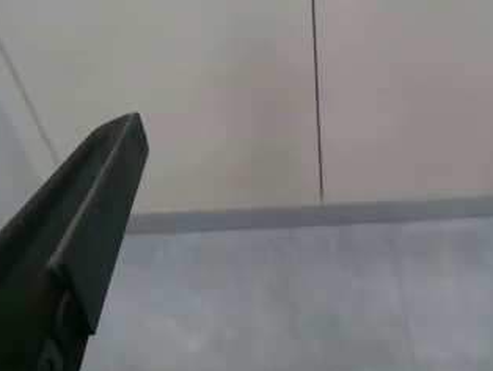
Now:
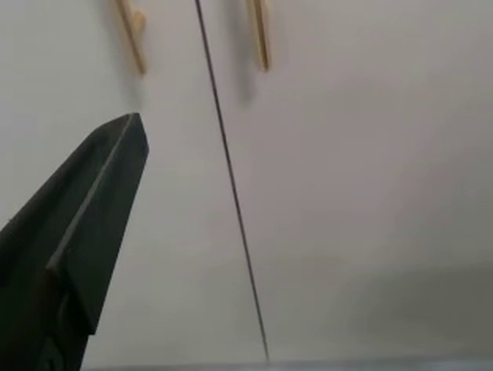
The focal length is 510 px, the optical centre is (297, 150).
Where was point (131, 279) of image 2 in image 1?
[234, 113]
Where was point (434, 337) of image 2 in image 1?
[445, 177]
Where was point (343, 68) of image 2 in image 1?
out of view
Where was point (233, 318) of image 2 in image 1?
[300, 154]
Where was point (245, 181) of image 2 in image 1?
[325, 24]
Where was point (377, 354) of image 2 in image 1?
[402, 196]
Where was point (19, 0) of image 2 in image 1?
out of view
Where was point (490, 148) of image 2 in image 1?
out of view
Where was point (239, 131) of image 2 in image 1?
out of view
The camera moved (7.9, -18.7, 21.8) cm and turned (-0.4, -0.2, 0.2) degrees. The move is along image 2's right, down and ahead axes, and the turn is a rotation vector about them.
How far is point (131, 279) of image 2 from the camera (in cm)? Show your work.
Match in image 1: (234, 113)
Lens distortion: small
With the camera's turn undone = (234, 113) rotated by (0.4, 0.2, -0.2) degrees = (236, 110)
Shift in y = 110 - 279 = -169 px
Pixels from centre = 110 - 150 = -40 px
Depth = (focal length * move down - pixels from centre * move ahead) / shift = (510 * (-18.7) - (-40) * 21.8) / (-169) = (-9537 - (-872)) / (-169) = -8665 / (-169) = 51.3 cm
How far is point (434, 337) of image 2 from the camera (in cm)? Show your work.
Match in image 1: (445, 177)
Lens distortion: small
With the camera's turn undone = (445, 177) rotated by (0.4, 0.2, -0.2) degrees = (447, 173)
Shift in y = 173 - 337 = -164 px
Pixels from centre = 173 - 150 = 23 px
Depth = (focal length * move down - pixels from centre * move ahead) / shift = (510 * (-18.7) - 23 * 21.8) / (-164) = (-9537 - 501.4) / (-164) = -10038.4 / (-164) = 61.2 cm
